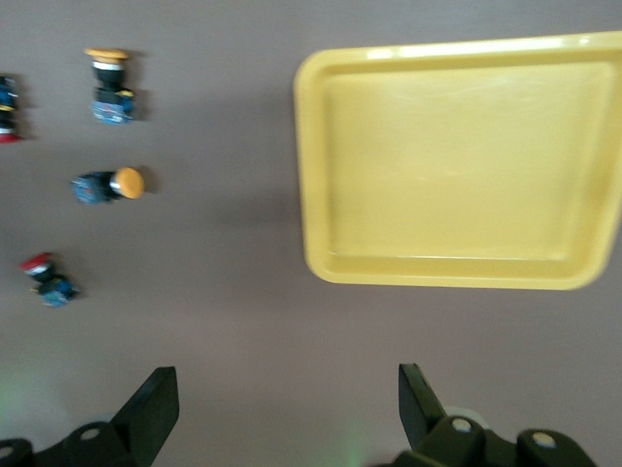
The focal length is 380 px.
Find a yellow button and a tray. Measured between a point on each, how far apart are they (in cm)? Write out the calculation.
Yellow button: at (128, 179), depth ≈ 45.5 cm
Tray: at (461, 162), depth ≈ 41.3 cm
Difference in the image plane ≈ 38.8 cm
Depth difference = 45.5 - 41.3 = 4.2 cm
Straight-line distance = sqrt(difference in the image plane^2 + depth difference^2) = sqrt(38.8^2 + 4.2^2) = 39.0 cm
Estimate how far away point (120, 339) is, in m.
0.604
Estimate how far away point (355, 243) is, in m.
0.474
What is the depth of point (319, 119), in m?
0.408
